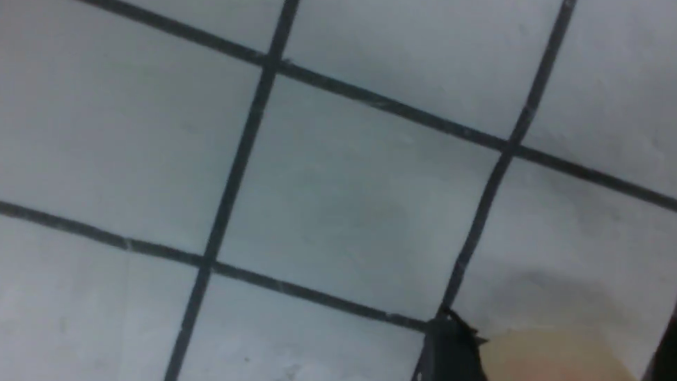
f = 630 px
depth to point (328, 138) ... 12.2 centimeters
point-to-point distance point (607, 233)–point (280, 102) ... 7.4 centimeters
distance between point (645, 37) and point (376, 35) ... 5.5 centimeters
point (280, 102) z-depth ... 11.9 centimeters
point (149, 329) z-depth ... 12.2 centimeters
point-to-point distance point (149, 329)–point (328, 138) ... 5.1 centimeters
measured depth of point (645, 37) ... 12.9 centimeters
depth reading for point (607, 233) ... 13.5 centimeters
